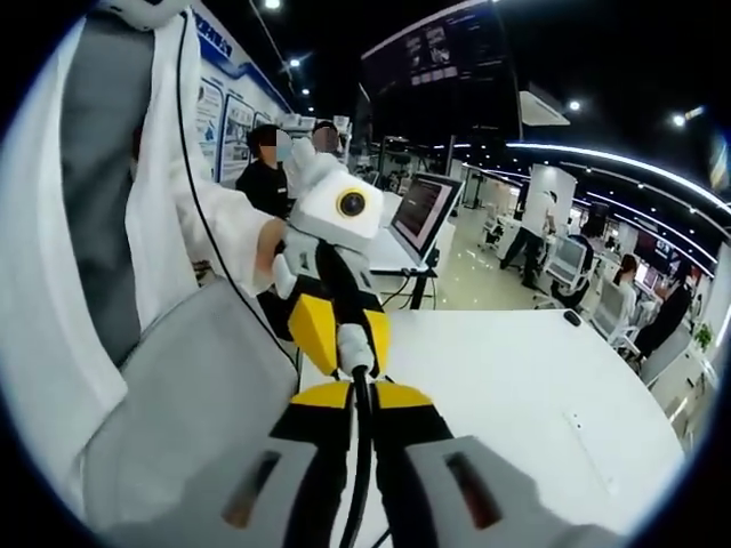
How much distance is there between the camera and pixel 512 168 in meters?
4.607

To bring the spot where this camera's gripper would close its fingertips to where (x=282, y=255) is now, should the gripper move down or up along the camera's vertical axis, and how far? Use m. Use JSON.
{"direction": "up", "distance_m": 0.076}

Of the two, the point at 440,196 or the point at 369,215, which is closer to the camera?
the point at 369,215

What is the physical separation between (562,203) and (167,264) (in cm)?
660.8

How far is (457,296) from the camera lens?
2461mm

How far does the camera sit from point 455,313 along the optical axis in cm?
70.3

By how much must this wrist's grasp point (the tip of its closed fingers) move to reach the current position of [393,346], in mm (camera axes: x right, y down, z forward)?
(61, 105, 415)

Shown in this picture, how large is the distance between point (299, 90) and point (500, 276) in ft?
15.404

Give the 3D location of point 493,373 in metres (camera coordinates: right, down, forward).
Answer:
(0.304, 0.235, 0.477)

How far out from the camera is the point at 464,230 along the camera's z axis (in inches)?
201.93

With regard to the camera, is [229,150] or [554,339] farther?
[229,150]

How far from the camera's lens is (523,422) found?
0.341 meters

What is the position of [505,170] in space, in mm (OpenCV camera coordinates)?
(3362, -2504, 4684)

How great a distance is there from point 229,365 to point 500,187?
5.982 metres

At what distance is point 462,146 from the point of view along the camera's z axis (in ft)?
16.066

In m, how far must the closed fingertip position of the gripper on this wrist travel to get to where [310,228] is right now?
0.136

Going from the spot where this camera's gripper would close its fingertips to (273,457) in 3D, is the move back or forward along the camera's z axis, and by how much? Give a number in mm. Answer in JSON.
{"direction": "back", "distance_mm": 77}

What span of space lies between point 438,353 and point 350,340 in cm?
46.2

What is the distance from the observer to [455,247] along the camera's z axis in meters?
4.165

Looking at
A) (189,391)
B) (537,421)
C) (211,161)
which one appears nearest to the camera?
(189,391)

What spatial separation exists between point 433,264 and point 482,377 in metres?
0.397

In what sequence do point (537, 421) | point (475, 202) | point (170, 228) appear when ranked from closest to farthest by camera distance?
point (170, 228), point (537, 421), point (475, 202)

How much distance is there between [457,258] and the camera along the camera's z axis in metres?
3.595

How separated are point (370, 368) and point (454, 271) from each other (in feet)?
10.501

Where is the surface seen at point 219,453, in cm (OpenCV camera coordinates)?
(-16.3, 20.1, 17.5)

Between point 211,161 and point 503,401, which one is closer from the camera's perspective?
point 503,401

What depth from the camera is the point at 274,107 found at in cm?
308.5
